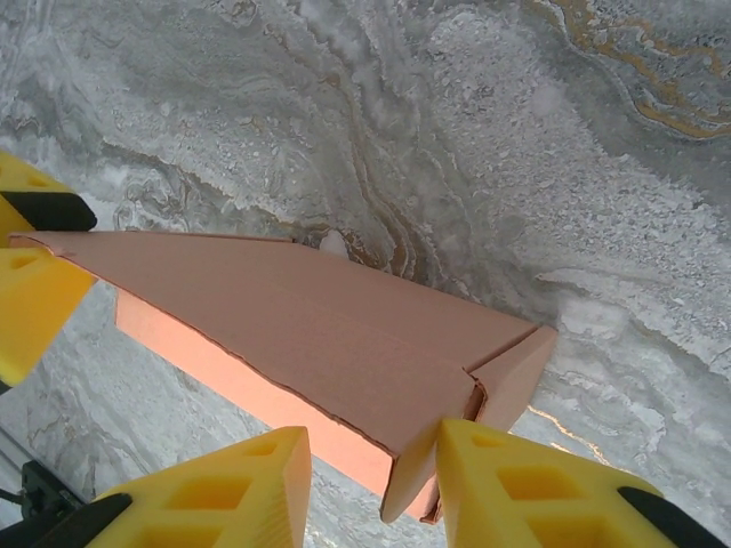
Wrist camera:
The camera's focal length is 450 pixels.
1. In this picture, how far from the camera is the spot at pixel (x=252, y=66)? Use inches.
~10.7 in
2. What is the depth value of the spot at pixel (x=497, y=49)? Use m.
~0.195 m
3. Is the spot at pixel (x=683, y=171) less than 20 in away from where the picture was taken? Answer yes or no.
yes
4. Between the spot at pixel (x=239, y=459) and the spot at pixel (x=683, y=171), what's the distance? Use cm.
~17.8 cm
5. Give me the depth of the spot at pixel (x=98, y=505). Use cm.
~6.2 cm
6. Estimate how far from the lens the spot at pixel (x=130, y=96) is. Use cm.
~34.3 cm
